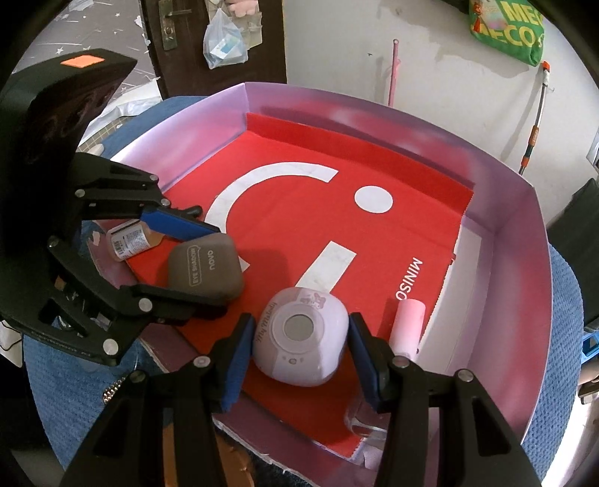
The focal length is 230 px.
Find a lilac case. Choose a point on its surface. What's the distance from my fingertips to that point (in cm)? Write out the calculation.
Where the fingertips would meet: pixel (302, 323), depth ≈ 12.9 cm
Lilac case: pixel (300, 333), depth ≈ 10.2 cm
Forward = object depth - fingertip depth = 10.2 - 12.9 = -2.7 cm
Right of the fingertips ≈ -0.1 cm
Down from the fingertips ≈ -0.3 cm
Total distance = √(forward² + right² + down²) = √((-2.7)² + (-0.1)² + (-0.3)²) = 2.7 cm
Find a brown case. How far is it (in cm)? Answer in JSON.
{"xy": [204, 270], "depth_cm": 13.1}
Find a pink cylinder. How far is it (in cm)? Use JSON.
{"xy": [408, 326], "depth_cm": 10.8}
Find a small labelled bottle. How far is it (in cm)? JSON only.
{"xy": [129, 244], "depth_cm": 14.0}
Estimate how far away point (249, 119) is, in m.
0.233
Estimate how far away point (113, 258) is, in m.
0.139
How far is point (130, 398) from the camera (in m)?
0.050
